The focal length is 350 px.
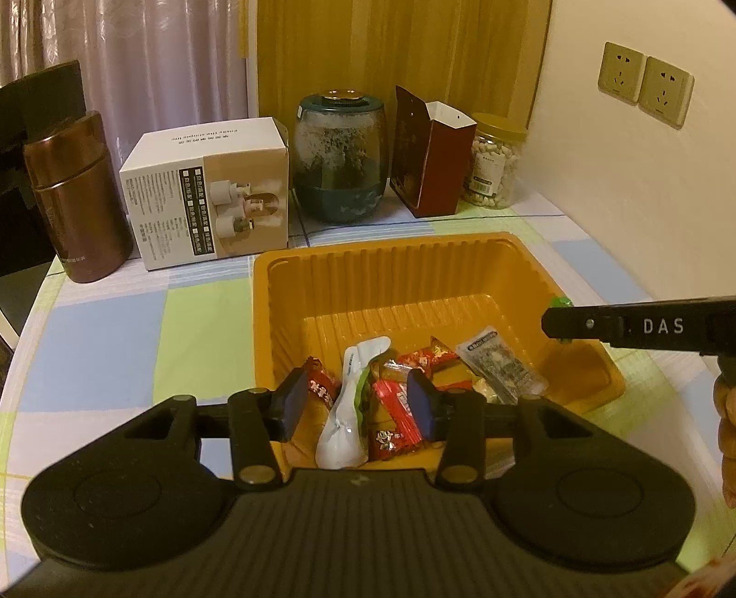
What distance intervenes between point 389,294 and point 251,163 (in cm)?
19.3

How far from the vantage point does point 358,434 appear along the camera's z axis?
0.705 feet

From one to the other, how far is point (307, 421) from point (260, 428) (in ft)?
0.589

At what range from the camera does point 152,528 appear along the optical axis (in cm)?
4.0

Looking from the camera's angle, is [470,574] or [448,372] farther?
[448,372]

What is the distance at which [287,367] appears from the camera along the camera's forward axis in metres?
0.250

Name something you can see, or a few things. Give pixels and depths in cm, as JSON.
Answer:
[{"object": "checked counter", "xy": [113, 332], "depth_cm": 28.3}, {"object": "white packet", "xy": [342, 429], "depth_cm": 22.4}]

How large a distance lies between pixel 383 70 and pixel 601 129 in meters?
0.363

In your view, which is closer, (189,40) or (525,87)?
(525,87)

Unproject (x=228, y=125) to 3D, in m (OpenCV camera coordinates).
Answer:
(-0.172, -0.215, 0.366)

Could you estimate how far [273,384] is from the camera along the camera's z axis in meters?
0.203

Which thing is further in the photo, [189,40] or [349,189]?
[189,40]

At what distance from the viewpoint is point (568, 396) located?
0.843 ft

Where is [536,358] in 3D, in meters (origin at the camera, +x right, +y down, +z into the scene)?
(0.163, 0.058, 0.302)

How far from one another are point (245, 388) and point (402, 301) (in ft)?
0.570

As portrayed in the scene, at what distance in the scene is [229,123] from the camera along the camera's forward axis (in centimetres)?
37.3

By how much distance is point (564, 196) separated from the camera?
54.0 centimetres

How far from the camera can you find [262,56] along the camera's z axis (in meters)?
0.358
